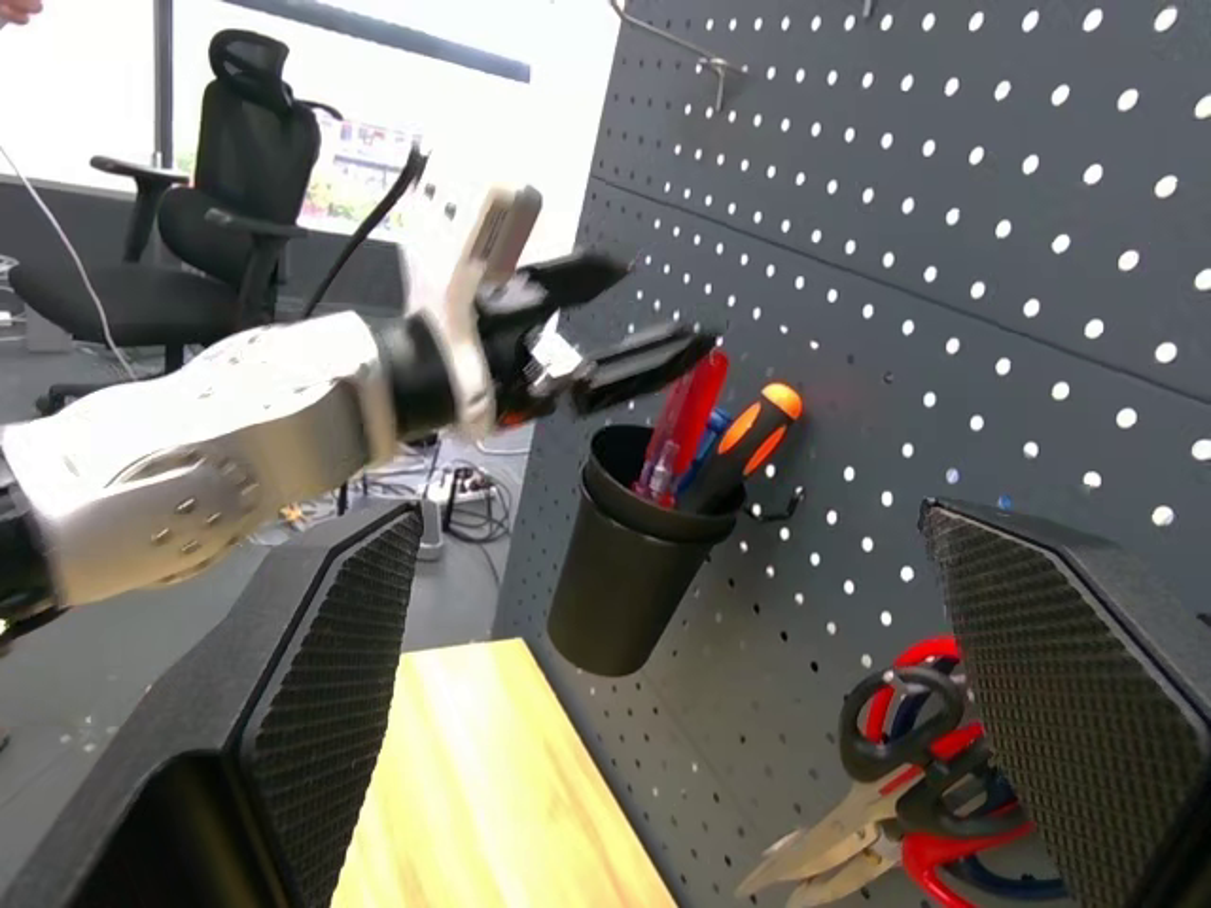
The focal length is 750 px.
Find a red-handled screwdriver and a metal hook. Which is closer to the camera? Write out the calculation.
Red-handled screwdriver: at (754, 436), depth ≈ 36.4 cm
Metal hook: at (712, 61), depth ≈ 43.6 cm
Depths: 36.4 < 43.6
Answer: red-handled screwdriver
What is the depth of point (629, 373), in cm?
32.2
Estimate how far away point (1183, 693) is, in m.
0.063
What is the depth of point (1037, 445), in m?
0.264
